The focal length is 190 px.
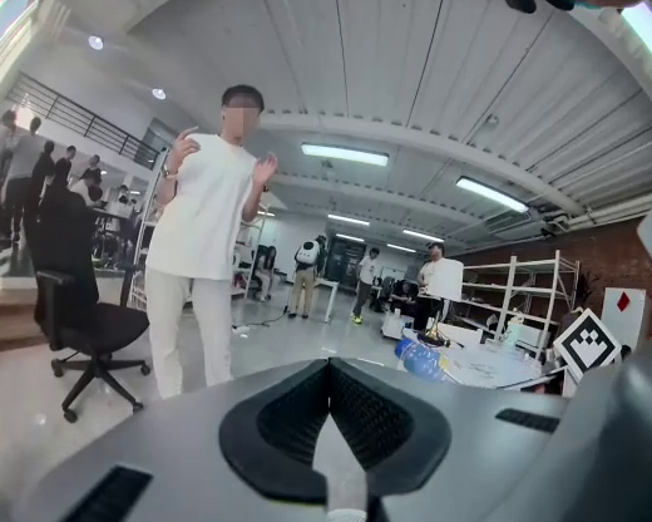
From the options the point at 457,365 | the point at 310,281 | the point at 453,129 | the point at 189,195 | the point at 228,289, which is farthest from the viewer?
the point at 310,281

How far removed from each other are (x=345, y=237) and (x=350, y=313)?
2.266 meters

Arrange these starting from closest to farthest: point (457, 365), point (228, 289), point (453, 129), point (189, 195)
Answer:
point (457, 365)
point (189, 195)
point (228, 289)
point (453, 129)

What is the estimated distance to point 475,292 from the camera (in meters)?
4.157

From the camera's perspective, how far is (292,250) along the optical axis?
5.577 m

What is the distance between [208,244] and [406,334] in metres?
0.993

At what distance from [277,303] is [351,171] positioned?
3.068 metres

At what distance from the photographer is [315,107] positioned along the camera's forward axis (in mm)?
1995

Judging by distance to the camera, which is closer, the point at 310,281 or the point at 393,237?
the point at 310,281

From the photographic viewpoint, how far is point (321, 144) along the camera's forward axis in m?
2.301

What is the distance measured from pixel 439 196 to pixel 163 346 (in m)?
4.372

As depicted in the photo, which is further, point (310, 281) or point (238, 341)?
point (310, 281)

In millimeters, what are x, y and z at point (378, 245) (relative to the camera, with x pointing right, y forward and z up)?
(1592, 5677, 486)

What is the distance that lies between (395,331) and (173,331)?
3249 mm

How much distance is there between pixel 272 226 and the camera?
18.783 ft

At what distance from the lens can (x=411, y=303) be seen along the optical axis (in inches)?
155.02

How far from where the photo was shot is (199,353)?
53.96 inches

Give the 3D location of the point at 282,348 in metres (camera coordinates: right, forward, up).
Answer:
(-0.485, 1.970, -0.976)

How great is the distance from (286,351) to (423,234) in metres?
4.665

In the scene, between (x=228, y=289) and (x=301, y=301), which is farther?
(x=301, y=301)

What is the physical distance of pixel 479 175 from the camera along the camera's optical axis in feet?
7.469

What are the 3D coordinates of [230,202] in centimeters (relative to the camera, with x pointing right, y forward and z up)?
(-41.5, 75.4, 25.5)

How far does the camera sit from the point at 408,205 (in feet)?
12.588
